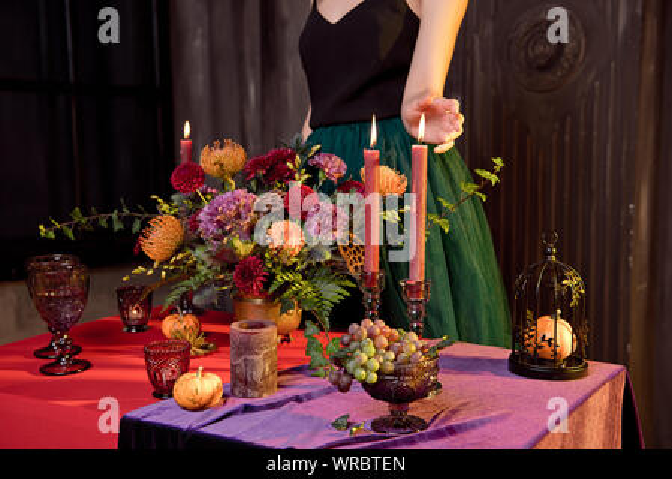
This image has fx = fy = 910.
real length of the flower arrangement seen at (259, 226) (feet):
3.0
the metal birdcage lantern seen at (550, 319) width (feet):
0.4
the glass bowl of grapes seen at (388, 370) distance to camera (feet):
4.6
the glass bowl of grapes seen at (388, 370) longest dimension (feet):
0.6
